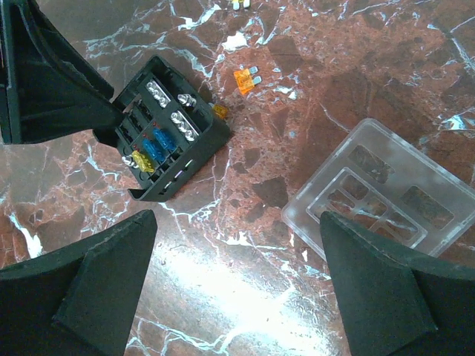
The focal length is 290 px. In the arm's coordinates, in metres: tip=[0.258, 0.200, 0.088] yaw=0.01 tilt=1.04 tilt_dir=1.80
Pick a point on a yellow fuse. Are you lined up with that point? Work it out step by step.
Yellow fuse: at (142, 161)
Going straight down, the gripper lands at: (266, 215)
Gap right in the picture ≈ -0.090 m
Gap up in the picture ≈ 0.043 m
Picture right, in the arm's axes = (cos(yaw), sin(yaw)) = (cos(0.01), sin(0.01)) = (1.000, 0.010)
Picture up, in the arm's axes = (-sin(yaw), cos(yaw)) = (-0.010, 1.000)
Move = gap right × picture right + gap up × picture up = -0.090 × (1.000, 0.010) + 0.043 × (-0.010, 1.000) = (-0.090, 0.042) m
New position = tip + move = (0.258, 0.200) + (-0.090, 0.042) = (0.168, 0.242) m
Distance to move = √((-0.090)² + 0.042²) = 0.099 m
Lined up (within 0.02 m)? 0.099 ≥ 0.02, so no
